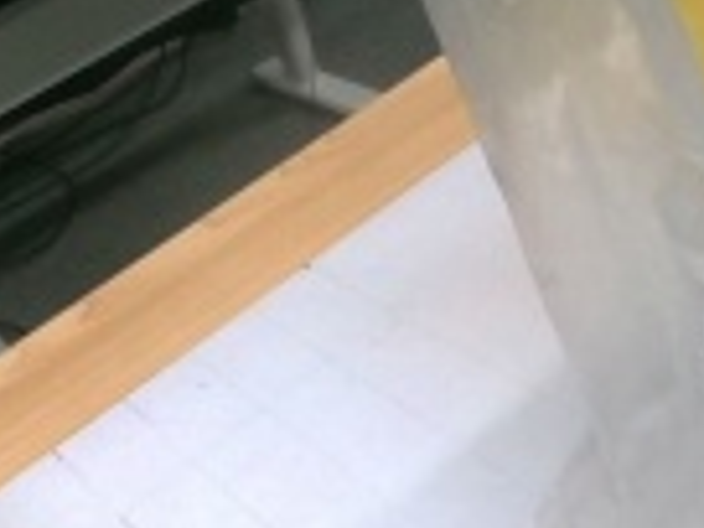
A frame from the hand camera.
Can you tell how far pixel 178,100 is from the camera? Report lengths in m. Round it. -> approx. 2.10 meters
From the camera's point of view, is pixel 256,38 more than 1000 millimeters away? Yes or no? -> yes
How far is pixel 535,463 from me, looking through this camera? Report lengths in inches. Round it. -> approx. 13 inches
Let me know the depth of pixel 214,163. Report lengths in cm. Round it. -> approx. 189 centimeters
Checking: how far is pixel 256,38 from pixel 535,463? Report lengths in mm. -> approx. 1942 millimeters
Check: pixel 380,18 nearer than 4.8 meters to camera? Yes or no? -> yes
